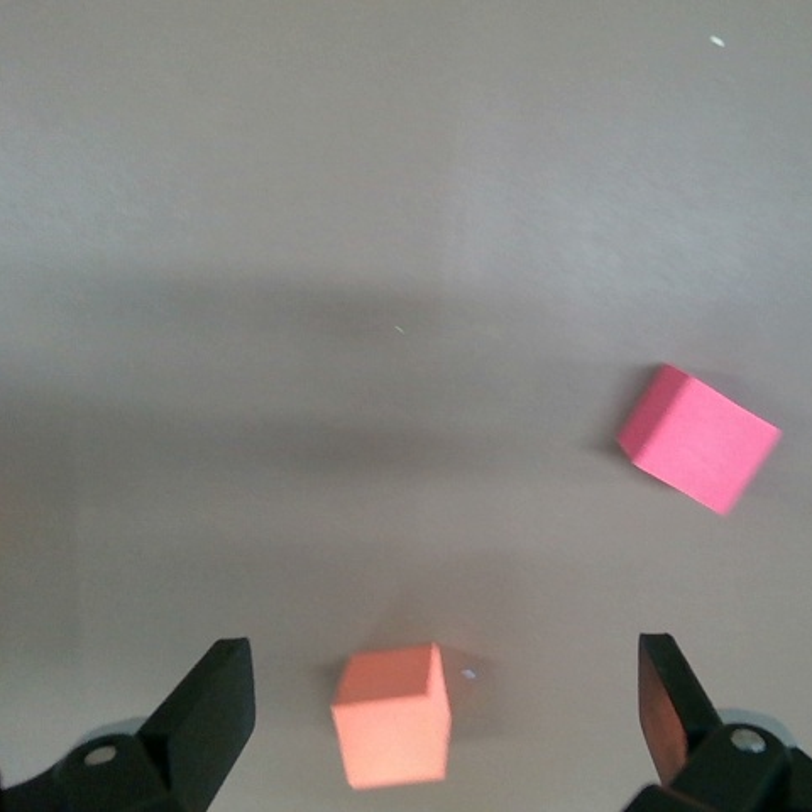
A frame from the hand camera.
> Suppose the image is rotated 180 degrees. Which of the pink cube near 685,435 or the red block near 389,709 would end up nearer the bottom edge?
the pink cube
> Quick one: tapping the red block near 389,709 to move it farther from the pink cube near 685,435. right or left side, as seen in the image?
right
> Horizontally speaking, is the red block near 389,709 between the pink cube near 685,435 and the right edge of the image?
no
> Working up from the photo's lower edge, would the red block near 389,709 be met later than the pink cube near 685,435?
no
